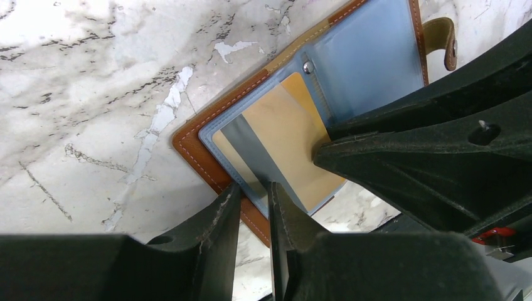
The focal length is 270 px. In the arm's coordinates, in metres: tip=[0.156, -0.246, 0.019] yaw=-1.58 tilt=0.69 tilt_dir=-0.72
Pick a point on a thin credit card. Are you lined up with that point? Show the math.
Thin credit card: at (268, 140)
Where the gripper would land if lowered straight down: (251, 183)
Error right in the picture ~ 0.011 m
Error up in the picture ~ 0.024 m
Picture right, in the arm's axes = (cos(yaw), sin(yaw)) = (cos(-1.58), sin(-1.58)) = (-0.009, -1.000)
Picture up, in the arm's axes = (-sin(yaw), cos(yaw)) = (1.000, -0.009)
Move = error right * picture right + error up * picture up = 0.011 * (-0.009, -1.000) + 0.024 * (1.000, -0.009) = (0.024, -0.011) m
New position = tip + move = (0.156, -0.246) + (0.024, -0.011) = (0.180, -0.257) m
Distance to move = sqrt(0.024**2 + (-0.011)**2) = 0.026 m
Lined up (within 0.02 m)? 0.026 >= 0.02, so no
